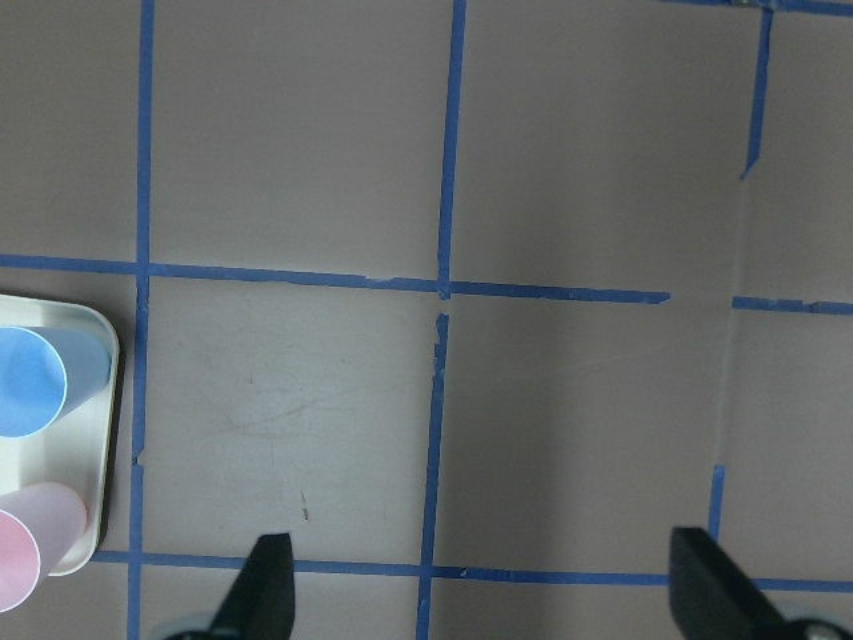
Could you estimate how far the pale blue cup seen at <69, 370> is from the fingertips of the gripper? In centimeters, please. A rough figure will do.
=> 37
